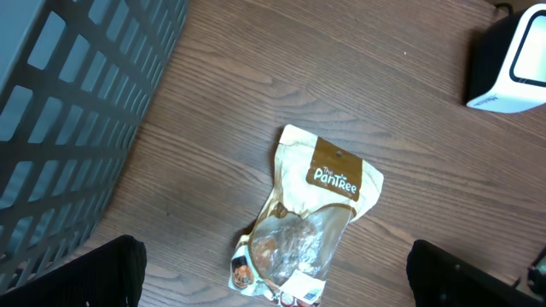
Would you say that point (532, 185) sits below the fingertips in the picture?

no

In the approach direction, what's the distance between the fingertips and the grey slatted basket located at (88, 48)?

about 10.3 centimetres

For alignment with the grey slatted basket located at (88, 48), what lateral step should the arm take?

11.0 centimetres left

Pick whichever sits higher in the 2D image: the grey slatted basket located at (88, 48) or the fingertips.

the grey slatted basket located at (88, 48)

